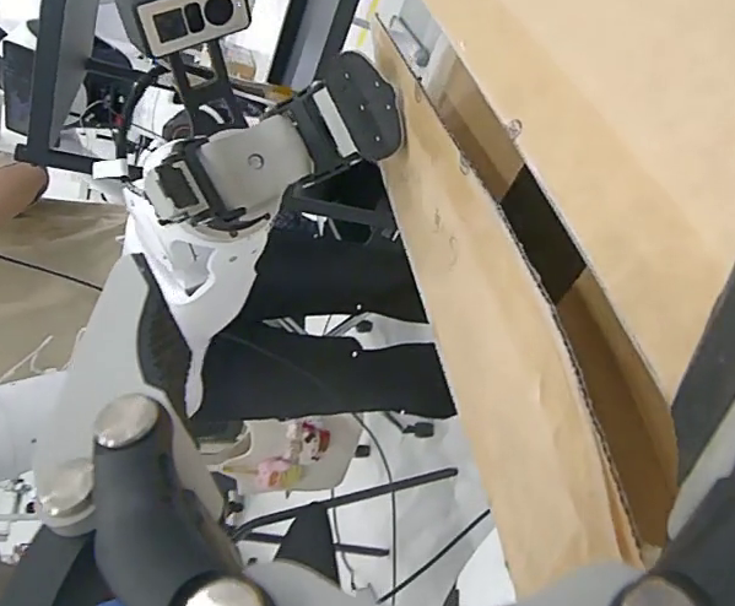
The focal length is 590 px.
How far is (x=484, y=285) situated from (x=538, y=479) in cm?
7.7

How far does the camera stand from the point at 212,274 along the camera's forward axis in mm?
505

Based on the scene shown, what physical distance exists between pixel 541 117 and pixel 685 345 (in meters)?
0.10

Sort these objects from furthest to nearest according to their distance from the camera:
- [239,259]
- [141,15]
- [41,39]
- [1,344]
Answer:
[1,344]
[41,39]
[239,259]
[141,15]

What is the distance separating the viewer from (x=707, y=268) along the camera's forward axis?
12.9cm

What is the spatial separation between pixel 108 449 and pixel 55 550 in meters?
0.01

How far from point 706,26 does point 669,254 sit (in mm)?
69

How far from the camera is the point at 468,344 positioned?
0.27 m

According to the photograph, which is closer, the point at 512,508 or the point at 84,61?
the point at 512,508

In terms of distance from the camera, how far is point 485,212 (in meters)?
0.25

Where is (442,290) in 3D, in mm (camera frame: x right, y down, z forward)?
(36, -3, 292)

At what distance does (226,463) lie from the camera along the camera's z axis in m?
1.27

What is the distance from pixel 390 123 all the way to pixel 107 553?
264 millimetres

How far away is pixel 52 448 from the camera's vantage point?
0.09 metres

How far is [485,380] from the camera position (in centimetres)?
25.1

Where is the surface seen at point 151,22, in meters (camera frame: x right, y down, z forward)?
(-0.121, -0.150, 0.323)

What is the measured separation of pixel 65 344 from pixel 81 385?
0.88m

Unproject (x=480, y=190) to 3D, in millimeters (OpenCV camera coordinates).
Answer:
(47, -45, 249)

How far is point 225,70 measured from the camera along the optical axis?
0.35 metres

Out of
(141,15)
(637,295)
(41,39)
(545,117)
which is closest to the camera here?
(637,295)

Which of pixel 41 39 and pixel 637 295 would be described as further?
pixel 41 39

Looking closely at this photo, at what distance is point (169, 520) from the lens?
74mm

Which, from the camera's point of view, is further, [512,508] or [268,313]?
[268,313]
